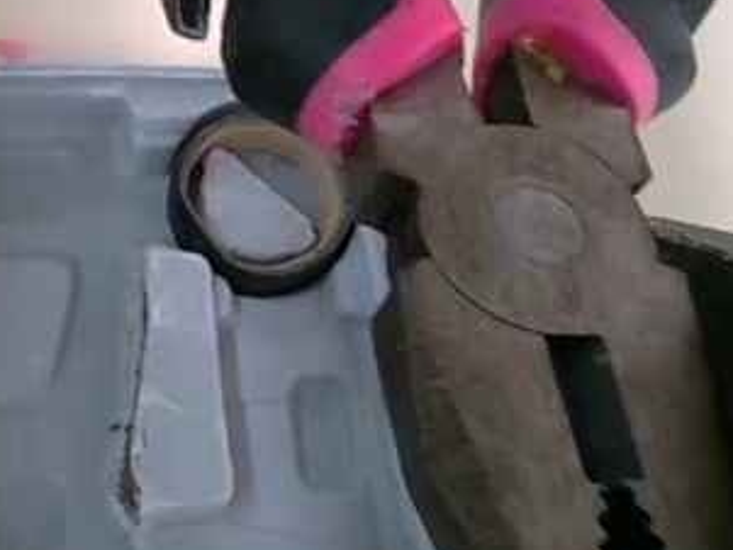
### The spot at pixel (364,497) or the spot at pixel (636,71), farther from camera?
spot at pixel (364,497)

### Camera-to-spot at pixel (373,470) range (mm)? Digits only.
198

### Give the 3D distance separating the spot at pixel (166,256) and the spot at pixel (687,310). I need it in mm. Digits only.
130

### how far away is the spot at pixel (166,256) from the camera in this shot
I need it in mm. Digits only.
197

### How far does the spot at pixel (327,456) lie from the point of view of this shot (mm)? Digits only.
197

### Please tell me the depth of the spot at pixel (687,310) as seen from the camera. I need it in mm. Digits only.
86

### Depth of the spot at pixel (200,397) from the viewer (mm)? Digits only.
189

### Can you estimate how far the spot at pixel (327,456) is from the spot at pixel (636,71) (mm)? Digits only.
121

